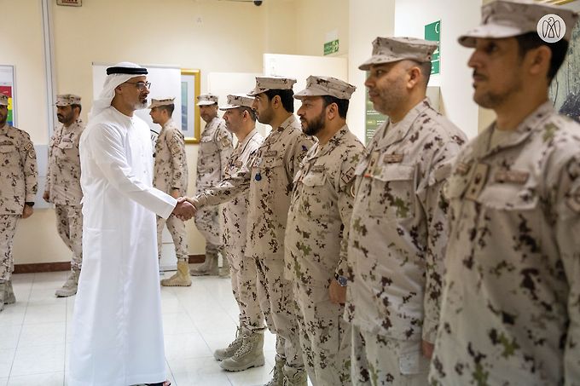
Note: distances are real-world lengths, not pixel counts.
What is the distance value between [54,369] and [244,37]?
458 centimetres

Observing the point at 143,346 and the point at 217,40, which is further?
the point at 217,40

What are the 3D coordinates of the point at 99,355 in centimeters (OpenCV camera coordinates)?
(-102, 87, 300)

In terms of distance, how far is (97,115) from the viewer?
309 centimetres

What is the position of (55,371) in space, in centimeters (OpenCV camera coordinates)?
(-151, 115, 362)

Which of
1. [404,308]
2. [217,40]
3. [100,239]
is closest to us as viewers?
[404,308]

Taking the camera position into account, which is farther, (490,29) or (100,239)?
(100,239)

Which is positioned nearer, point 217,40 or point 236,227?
point 236,227

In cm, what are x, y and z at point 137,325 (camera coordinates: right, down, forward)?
(-83, 73, 308)

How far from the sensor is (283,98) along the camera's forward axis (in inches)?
123

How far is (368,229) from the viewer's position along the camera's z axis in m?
1.87

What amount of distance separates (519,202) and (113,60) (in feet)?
19.7

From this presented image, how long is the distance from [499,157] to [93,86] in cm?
579

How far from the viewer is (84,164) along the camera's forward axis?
10.2ft

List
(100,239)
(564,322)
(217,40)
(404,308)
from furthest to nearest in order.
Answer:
(217,40), (100,239), (404,308), (564,322)

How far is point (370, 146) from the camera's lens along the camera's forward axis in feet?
6.70

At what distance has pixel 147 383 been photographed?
310 centimetres

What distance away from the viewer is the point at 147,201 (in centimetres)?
300

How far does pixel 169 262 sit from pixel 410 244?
5.17m

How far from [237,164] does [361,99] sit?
1.99 m

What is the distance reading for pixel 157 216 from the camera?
6035mm

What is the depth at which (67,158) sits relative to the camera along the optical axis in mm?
5480

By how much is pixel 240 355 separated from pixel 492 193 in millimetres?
2593
